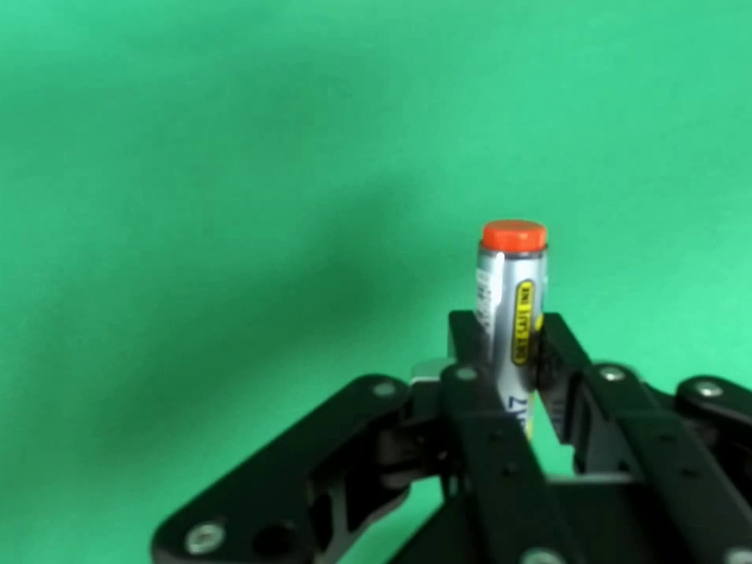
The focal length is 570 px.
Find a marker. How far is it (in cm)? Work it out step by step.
Location: (515, 274)
Edge pixels: (482, 327), (539, 327)
Size in pixels = 539 - 482 = 57 px
Physical size ≈ 1.6 cm
Depth = focal length × physical size / size in pixels = 570 × 1.6 / 57 = 16.0 cm
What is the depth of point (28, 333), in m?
0.262
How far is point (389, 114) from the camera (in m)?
0.256
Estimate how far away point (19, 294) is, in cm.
25.9
